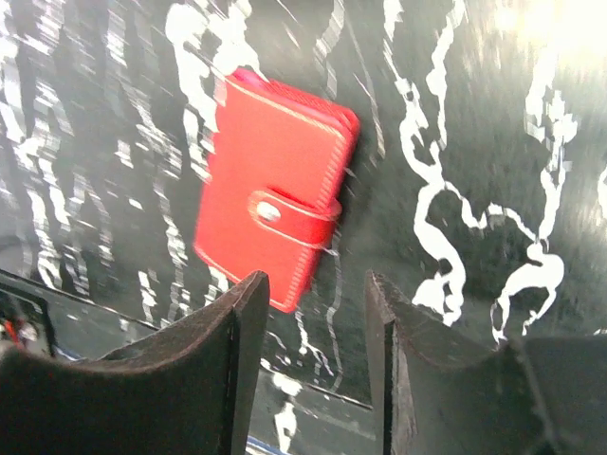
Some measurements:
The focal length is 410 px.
Prompt: How far away from the viewer does pixel [100, 271] sit? A rough figure will do. Tell me briefly.
Response: The camera is 345 millimeters from pixel [100, 271].

Prompt: How far away from the viewer does pixel [55, 63] sit? A rough figure will do. Tell me briefly.
Response: The camera is 305 millimeters from pixel [55, 63].

Prompt: How far away from the viewer does pixel [516, 22] sit? A rough figure will do. Tell me briefly.
Response: The camera is 149 millimeters from pixel [516, 22].

Prompt: How far away from the viewer does pixel [302, 223] sit? A rough figure will do. Tell me briefly.
Response: The camera is 196 millimeters from pixel [302, 223].

